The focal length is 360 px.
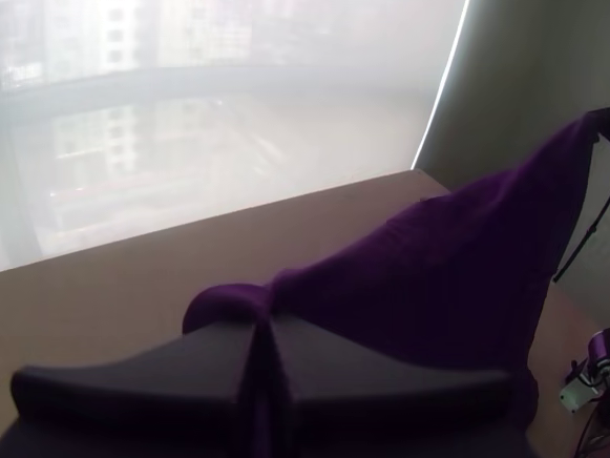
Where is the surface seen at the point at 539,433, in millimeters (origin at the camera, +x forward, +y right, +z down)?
(419, 385, 320)

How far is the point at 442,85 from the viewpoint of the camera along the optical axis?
115.8 cm

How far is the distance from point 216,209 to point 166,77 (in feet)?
1.273

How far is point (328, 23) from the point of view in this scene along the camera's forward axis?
770mm

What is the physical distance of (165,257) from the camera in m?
0.547

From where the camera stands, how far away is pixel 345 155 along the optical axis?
110.1 cm

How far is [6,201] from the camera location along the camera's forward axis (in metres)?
0.560

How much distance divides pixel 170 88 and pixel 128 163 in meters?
0.187

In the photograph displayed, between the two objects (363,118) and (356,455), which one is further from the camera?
(363,118)

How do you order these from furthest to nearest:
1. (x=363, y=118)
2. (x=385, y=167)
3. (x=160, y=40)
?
(x=385, y=167) → (x=363, y=118) → (x=160, y=40)

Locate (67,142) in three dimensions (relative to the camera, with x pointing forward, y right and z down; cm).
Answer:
(59.0, -46.4, -17.3)

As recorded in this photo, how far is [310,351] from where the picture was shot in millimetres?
65

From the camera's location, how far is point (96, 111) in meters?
0.593

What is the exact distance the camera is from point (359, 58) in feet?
2.929

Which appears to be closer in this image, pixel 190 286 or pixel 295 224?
pixel 190 286

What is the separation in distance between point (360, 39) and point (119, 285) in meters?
0.810

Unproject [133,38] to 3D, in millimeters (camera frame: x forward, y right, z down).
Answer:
(552, -309, -358)

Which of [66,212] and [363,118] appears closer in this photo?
[66,212]

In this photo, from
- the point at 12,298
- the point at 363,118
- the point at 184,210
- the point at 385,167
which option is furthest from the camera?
the point at 385,167

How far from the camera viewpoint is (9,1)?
35.6 cm

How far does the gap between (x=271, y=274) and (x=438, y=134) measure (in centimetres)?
105.2

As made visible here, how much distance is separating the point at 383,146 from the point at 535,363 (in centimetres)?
84.7

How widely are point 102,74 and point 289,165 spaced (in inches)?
21.91
